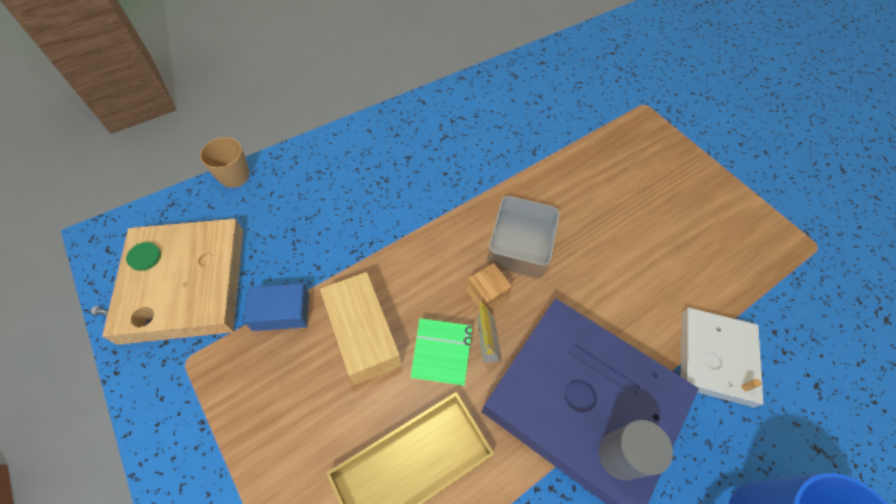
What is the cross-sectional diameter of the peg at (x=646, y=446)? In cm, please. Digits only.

4.0

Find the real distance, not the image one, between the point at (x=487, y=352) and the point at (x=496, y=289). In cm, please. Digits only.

7.0

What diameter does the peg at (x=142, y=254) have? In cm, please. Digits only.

3.3

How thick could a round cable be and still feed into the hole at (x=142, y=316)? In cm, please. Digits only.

2.2

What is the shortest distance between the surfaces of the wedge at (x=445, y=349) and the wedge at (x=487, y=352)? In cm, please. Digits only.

0.9

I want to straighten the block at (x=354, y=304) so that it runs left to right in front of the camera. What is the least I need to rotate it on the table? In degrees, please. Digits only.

66

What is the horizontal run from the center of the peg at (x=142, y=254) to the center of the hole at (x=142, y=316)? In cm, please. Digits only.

7.1

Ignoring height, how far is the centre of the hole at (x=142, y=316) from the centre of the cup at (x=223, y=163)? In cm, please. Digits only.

20.7

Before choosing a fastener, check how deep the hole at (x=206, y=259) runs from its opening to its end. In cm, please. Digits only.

0.4

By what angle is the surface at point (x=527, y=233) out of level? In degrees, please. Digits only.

0

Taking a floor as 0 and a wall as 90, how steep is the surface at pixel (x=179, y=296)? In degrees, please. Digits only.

0

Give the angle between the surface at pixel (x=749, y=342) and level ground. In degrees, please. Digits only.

0

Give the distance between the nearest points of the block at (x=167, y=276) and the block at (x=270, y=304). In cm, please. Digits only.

2.0

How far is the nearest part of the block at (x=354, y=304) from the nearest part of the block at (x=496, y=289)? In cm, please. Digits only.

9.8

